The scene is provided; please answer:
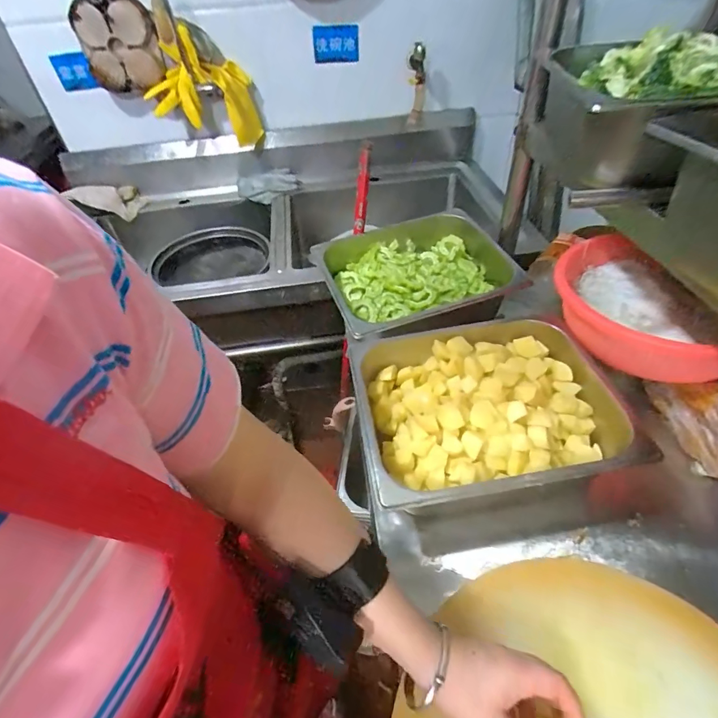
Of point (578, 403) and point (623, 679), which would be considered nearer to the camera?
point (623, 679)

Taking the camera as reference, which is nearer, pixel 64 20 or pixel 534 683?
pixel 534 683

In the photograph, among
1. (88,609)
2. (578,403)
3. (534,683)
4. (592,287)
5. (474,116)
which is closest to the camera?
(88,609)

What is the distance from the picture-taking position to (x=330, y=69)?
131.5cm

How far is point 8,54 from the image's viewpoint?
102.1 cm

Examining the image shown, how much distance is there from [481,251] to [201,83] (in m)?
0.899

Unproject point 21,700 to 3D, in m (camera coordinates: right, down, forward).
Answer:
(-0.112, 0.114, 0.138)

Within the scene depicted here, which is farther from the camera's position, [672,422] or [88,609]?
[672,422]

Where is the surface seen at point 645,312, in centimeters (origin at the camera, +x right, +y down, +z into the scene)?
(39.8, -6.5, 57.3)

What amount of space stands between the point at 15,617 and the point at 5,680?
2.0cm

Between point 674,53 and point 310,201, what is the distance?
1041 mm

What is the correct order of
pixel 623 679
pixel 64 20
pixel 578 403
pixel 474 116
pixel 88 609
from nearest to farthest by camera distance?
pixel 88 609 < pixel 623 679 < pixel 578 403 < pixel 64 20 < pixel 474 116

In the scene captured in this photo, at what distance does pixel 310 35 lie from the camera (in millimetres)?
1229

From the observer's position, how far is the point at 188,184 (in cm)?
127.4

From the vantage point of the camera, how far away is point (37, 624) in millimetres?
137

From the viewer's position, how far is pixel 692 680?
346 mm

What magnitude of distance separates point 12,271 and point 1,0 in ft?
4.348

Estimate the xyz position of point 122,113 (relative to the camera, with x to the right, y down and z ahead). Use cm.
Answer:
(-66.6, -69.2, 116.5)

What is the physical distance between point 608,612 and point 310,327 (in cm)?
79.9

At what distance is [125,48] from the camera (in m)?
1.004

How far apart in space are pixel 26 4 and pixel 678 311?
1473 millimetres

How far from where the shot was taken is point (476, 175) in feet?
4.284

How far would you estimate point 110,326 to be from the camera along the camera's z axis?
182 millimetres
